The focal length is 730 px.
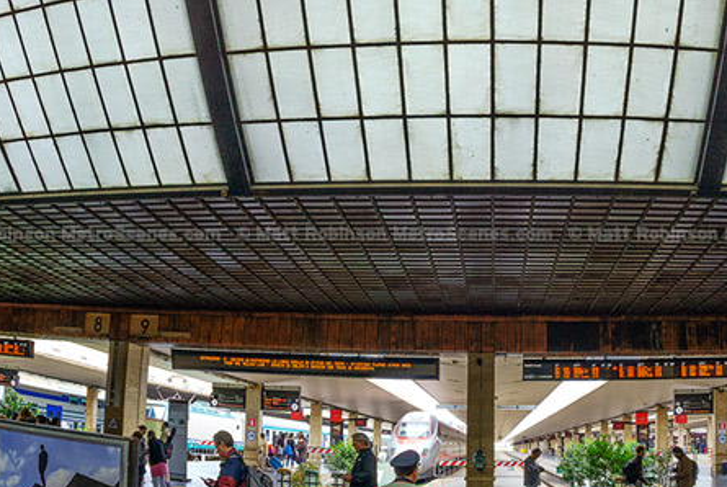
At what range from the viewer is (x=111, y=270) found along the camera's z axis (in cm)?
1843

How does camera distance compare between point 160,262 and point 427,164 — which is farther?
point 160,262

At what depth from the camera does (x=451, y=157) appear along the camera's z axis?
1175 centimetres

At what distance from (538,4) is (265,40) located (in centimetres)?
423

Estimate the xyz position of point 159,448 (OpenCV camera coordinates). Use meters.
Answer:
(-4.62, 4.83, 18.10)

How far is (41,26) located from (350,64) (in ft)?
17.0

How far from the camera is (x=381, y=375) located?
20986 millimetres

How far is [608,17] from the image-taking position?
413 inches

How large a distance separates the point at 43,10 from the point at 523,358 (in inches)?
550

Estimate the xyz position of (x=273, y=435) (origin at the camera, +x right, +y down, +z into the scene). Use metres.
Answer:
(-5.29, 12.12, 47.33)

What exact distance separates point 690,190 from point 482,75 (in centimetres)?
384

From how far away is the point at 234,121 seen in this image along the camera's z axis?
12.3 metres

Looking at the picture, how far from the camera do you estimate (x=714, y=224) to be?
1234 cm

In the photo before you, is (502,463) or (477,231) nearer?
(477,231)

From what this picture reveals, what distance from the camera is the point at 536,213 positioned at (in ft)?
41.0

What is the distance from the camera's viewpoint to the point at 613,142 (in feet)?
36.9

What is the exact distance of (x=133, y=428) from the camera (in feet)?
74.7

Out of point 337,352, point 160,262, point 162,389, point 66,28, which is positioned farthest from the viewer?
point 162,389

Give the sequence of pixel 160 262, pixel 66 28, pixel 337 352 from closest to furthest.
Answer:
pixel 66 28 < pixel 160 262 < pixel 337 352

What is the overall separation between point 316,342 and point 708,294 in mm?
10792

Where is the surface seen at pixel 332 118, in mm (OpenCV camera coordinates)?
(-410, -1999, 12025)

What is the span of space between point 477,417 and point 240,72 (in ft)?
39.6

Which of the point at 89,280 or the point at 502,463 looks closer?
the point at 89,280
